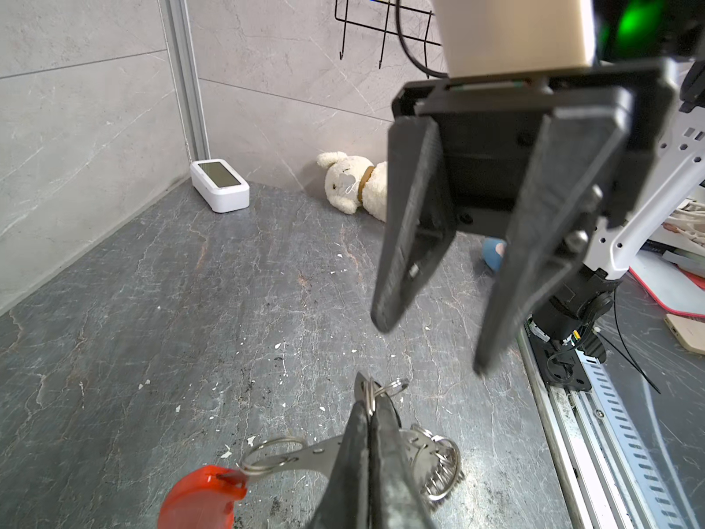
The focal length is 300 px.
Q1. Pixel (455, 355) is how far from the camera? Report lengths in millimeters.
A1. 441 mm.

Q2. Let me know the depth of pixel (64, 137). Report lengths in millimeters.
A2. 451 mm.

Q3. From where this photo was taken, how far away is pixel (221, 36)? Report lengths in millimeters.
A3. 593 mm.

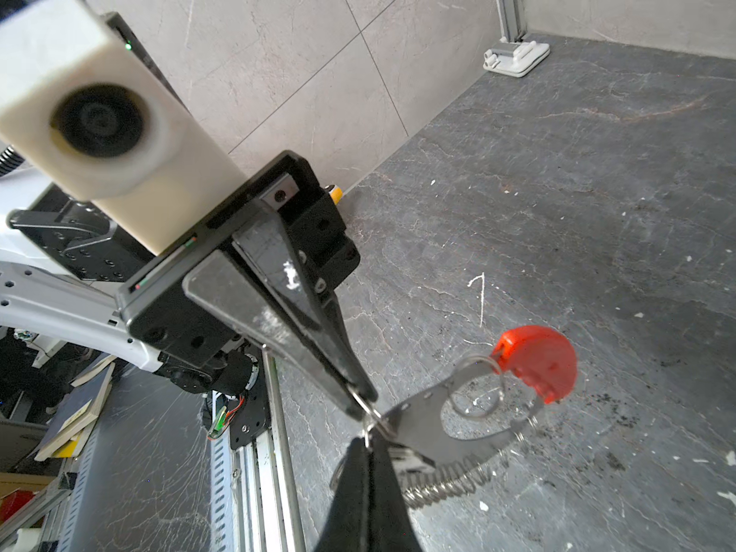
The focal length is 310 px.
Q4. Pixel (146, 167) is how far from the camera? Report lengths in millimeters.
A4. 90 mm.

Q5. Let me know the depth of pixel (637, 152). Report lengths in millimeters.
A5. 366 mm.

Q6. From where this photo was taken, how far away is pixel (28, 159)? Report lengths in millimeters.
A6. 72 mm.

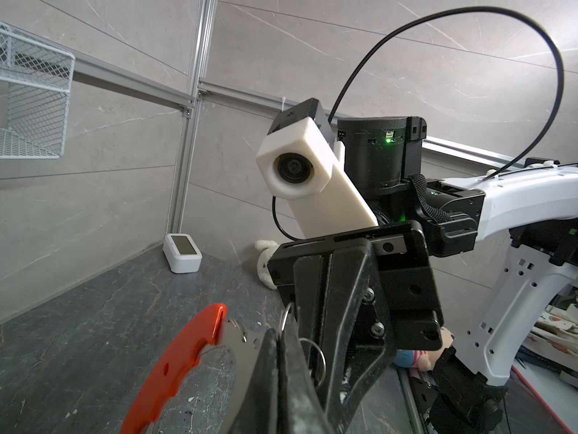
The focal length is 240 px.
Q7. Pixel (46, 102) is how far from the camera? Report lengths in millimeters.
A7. 306 mm.

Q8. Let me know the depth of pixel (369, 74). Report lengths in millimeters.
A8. 627 mm.

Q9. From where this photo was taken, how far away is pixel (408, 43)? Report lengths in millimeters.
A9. 597 mm.

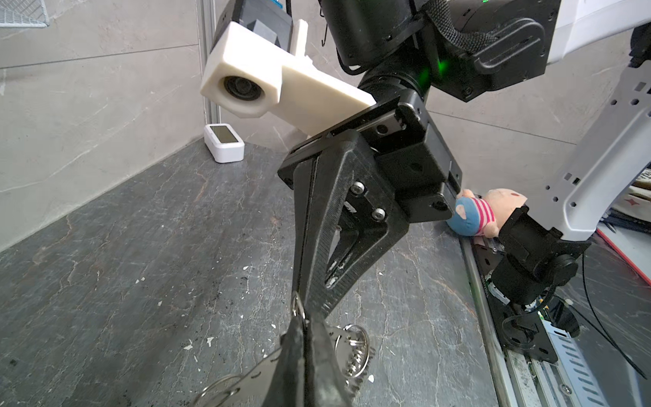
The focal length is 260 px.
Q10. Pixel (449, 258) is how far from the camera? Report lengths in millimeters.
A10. 520 mm.

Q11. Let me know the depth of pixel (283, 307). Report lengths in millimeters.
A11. 378 mm.

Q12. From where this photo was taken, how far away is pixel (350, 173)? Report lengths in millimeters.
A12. 132 mm.

